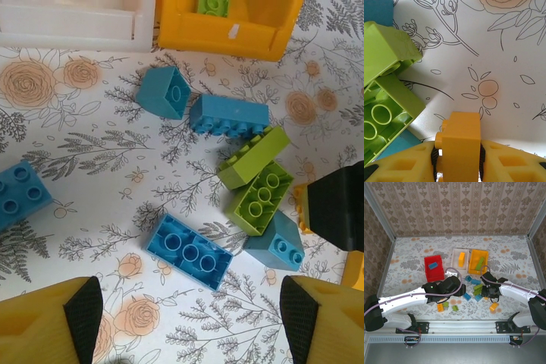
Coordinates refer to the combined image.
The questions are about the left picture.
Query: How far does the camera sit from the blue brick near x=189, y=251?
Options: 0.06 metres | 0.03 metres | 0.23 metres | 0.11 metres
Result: 0.23 metres
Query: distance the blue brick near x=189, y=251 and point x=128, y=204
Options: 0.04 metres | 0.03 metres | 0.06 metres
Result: 0.06 metres
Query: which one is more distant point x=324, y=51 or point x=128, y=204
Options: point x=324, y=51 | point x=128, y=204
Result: point x=324, y=51
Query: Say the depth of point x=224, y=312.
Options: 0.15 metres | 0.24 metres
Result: 0.24 metres
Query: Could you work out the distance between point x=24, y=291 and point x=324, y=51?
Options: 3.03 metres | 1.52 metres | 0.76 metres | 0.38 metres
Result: 0.38 metres
